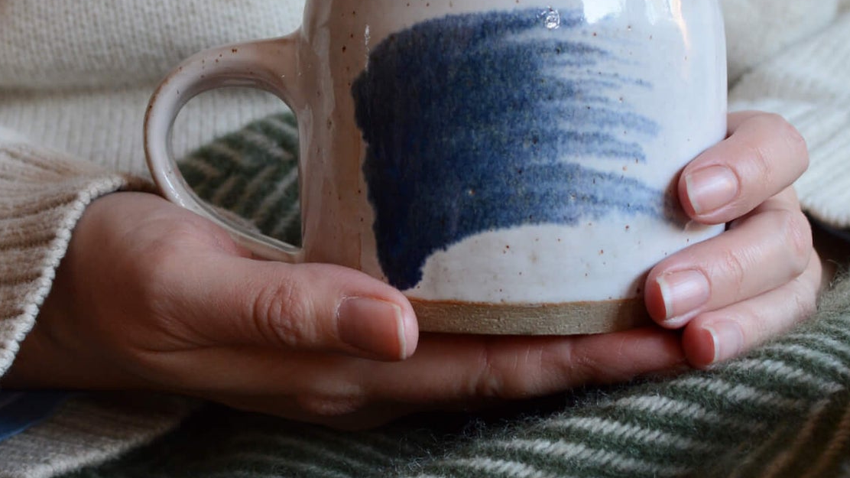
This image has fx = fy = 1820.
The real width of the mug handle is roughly 4 cm.
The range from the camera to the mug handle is 42 cm.
